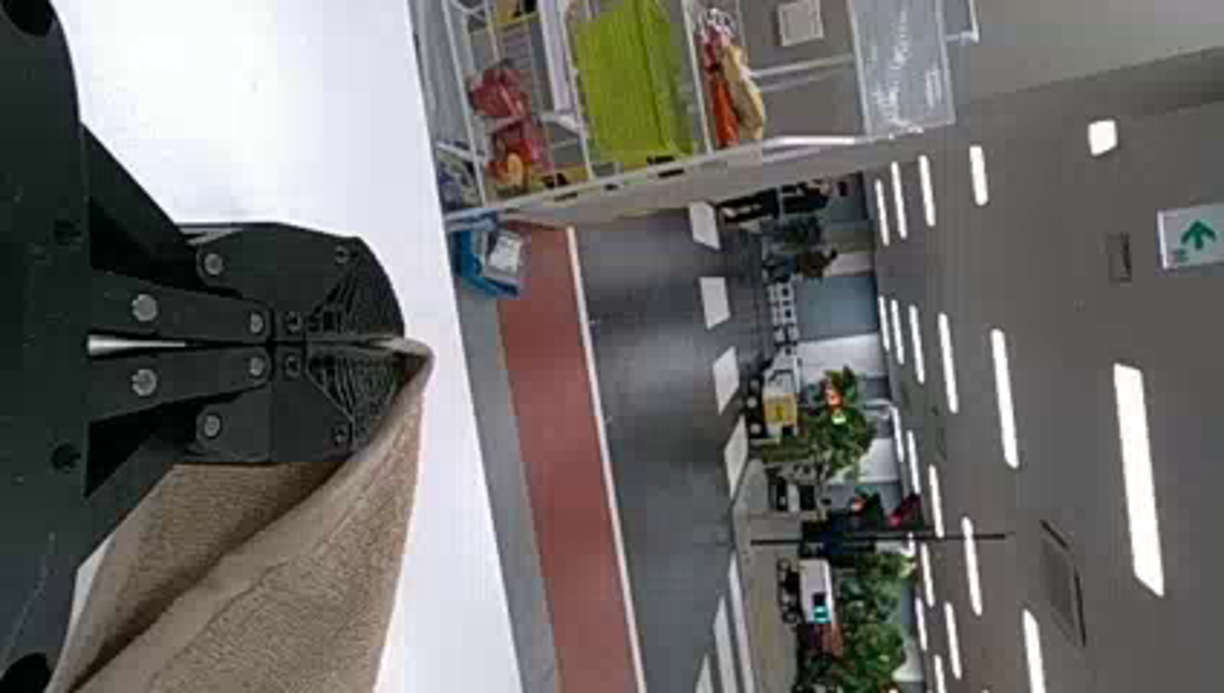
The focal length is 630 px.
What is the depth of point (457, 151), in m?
1.826
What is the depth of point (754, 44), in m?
1.933
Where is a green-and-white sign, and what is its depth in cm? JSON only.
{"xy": [1190, 226], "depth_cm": 239.2}
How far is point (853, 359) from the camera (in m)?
10.872
